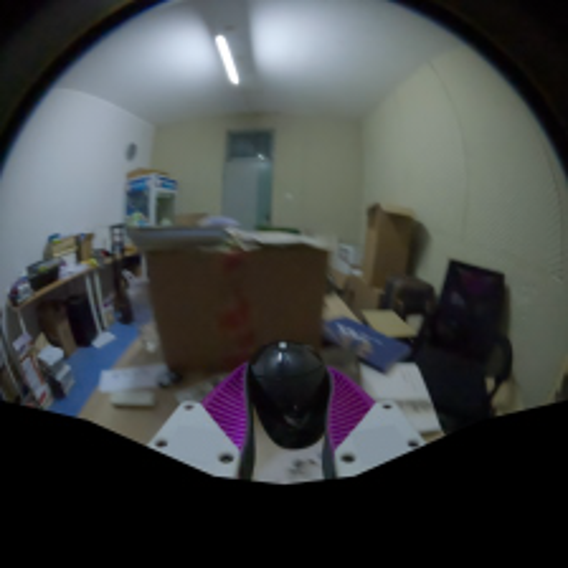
1. How far from the camera would you say the point at (338, 100) is?
2.76 m
2. Find out if the point at (320, 310) is farther than 0.25 m from the camera
Yes or no?
yes
3. I need to know if the point at (140, 297) is closer than 0.2 m to the camera. Yes or no?
no
4. From this vantage point, how far off is the point at (211, 133)?
3.41 m
5. Compute the depth of the point at (386, 325) in camera coordinates.
1.42 m
6. Tell me the distance from the viewpoint to the point at (275, 115).
3.37 m
7. Give the depth of the point at (232, 140) relative to the camera.
3.47 m
